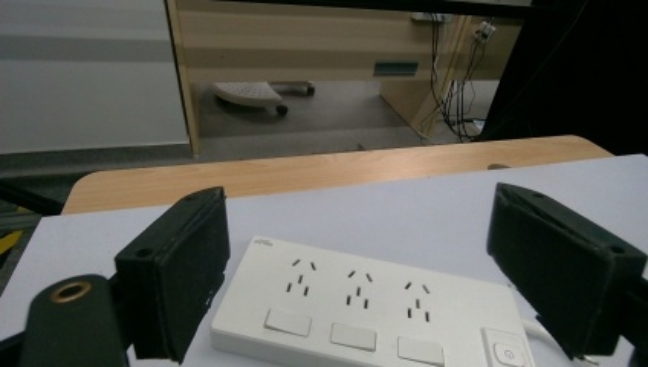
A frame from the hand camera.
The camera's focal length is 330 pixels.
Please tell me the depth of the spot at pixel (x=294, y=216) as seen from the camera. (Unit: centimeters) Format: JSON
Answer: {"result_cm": 33.7}
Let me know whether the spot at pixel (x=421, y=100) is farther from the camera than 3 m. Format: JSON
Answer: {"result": false}
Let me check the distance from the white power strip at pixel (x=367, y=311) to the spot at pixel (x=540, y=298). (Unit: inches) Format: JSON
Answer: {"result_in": 6.6}
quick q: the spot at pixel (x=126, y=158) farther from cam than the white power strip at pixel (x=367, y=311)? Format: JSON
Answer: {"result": true}
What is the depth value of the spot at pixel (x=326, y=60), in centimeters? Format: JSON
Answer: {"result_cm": 138.6}
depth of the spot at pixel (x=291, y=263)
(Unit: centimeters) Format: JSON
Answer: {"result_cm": 25.9}
